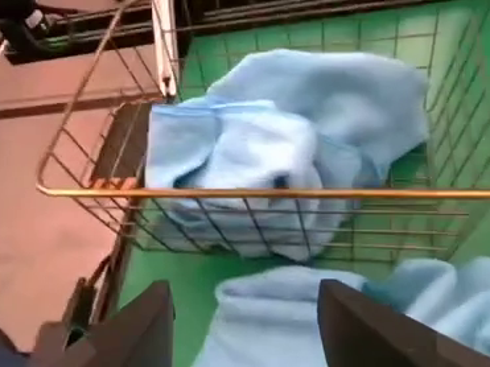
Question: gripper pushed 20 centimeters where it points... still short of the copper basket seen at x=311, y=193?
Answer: no

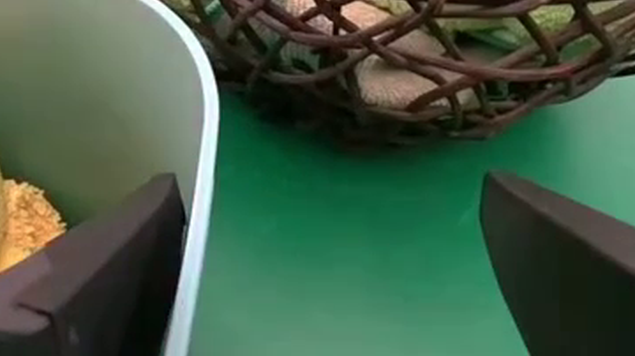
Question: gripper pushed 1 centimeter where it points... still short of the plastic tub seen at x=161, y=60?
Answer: yes

